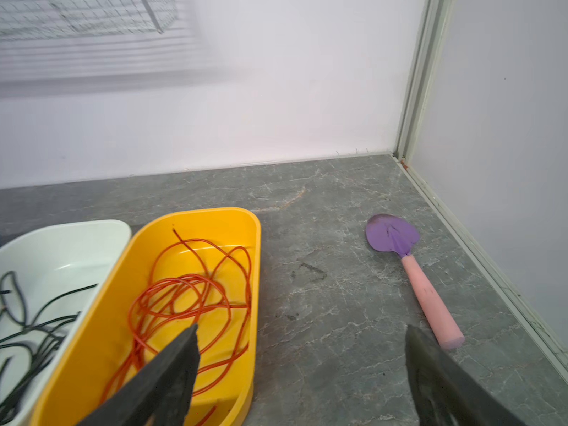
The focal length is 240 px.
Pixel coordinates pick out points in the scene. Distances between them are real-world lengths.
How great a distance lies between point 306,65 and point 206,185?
311mm

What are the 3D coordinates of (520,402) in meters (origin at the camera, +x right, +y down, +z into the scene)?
(0.220, 0.164, 0.210)

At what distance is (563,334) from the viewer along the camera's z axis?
25.3 centimetres

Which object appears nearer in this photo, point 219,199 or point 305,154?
point 219,199

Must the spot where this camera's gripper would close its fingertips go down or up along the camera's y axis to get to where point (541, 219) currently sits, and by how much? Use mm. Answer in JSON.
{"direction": "up", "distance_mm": 40}

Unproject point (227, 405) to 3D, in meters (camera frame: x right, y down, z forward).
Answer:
(-0.051, 0.168, 0.233)

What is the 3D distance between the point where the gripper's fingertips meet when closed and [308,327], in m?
0.200

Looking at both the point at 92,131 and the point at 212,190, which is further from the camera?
the point at 92,131

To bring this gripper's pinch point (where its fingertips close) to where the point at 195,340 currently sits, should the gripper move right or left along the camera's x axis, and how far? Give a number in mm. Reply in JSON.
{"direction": "left", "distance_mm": 41}

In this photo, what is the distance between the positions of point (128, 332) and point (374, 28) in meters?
0.598

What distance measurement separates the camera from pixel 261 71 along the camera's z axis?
0.481 m

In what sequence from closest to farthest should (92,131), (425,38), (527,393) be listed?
(527,393)
(425,38)
(92,131)

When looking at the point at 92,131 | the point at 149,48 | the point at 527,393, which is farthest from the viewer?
the point at 92,131

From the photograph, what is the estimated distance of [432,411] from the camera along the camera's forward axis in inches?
2.96

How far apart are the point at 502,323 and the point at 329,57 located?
19.30 inches

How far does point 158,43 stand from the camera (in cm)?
45.3

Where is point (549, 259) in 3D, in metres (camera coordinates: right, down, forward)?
(0.319, 0.053, 0.265)

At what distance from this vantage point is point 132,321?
0.289m

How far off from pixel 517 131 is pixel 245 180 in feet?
1.487

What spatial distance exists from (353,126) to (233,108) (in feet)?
0.918

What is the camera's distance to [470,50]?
0.358 metres

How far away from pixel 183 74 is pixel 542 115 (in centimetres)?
57.7

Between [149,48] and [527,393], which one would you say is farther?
[149,48]

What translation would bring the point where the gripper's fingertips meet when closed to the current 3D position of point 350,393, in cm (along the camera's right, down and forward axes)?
(5.9, 11.5, 13.5)

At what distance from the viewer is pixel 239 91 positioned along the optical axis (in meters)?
0.503

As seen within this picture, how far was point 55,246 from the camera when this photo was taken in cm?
36.1

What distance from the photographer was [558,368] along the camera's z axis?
0.225 m
